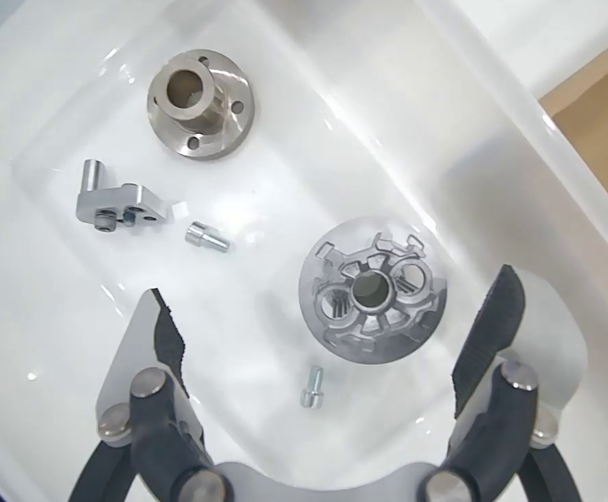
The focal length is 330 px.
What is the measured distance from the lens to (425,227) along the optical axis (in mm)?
182

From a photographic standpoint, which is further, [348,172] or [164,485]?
[348,172]

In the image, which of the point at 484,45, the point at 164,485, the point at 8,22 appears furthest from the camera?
the point at 8,22

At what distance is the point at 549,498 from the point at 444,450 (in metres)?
0.14

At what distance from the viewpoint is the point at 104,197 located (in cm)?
18.0

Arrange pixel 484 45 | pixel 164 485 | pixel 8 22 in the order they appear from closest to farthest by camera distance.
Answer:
pixel 164 485, pixel 484 45, pixel 8 22

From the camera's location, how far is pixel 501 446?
6.1cm

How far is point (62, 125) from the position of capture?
20.2 centimetres

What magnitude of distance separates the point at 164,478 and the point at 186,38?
0.21 metres

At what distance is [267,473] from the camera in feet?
0.65

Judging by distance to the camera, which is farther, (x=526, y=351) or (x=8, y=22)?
(x=8, y=22)

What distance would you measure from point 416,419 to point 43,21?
0.32m

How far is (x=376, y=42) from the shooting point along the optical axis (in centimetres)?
18.0

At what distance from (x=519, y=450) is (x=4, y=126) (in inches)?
11.40

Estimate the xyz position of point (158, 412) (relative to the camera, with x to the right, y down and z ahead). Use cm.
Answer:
(-3.2, 3.6, 7.6)

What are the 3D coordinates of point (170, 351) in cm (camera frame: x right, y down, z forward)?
(-3.9, 2.9, 10.0)

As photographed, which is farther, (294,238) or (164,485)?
(294,238)

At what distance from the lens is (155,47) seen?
7.60 inches

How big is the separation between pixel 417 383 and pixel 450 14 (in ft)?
0.70

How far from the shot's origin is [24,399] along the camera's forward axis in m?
0.21

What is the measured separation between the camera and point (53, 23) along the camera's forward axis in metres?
0.20

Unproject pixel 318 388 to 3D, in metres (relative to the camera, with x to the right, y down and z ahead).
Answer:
(0.008, 0.080, 0.190)

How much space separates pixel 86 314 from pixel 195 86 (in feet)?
0.47
